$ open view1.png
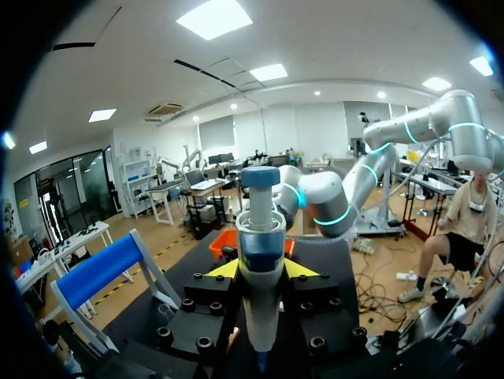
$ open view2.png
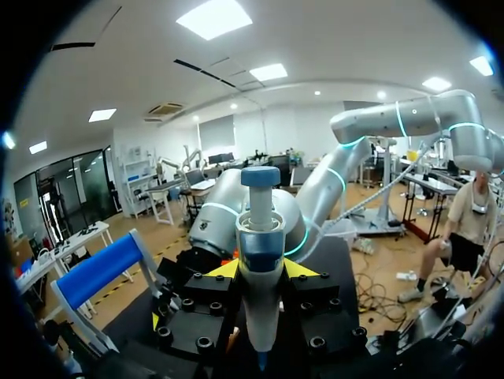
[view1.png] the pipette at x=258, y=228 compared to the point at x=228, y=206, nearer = The pipette at x=258, y=228.
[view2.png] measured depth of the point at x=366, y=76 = 228 cm.
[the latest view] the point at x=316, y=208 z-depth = 36 cm.
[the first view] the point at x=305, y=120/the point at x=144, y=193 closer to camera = The point at x=144, y=193.
